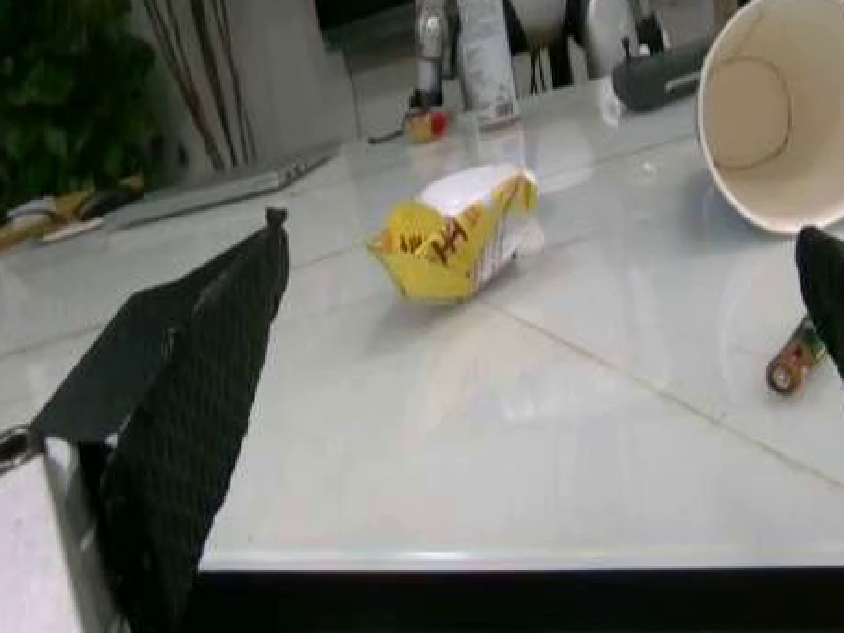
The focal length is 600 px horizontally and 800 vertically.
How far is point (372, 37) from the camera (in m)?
2.535
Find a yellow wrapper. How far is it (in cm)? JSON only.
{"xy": [437, 256], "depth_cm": 31.5}
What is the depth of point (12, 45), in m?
2.496
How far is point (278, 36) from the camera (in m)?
2.784
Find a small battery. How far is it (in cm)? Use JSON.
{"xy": [804, 350], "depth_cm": 20.2}
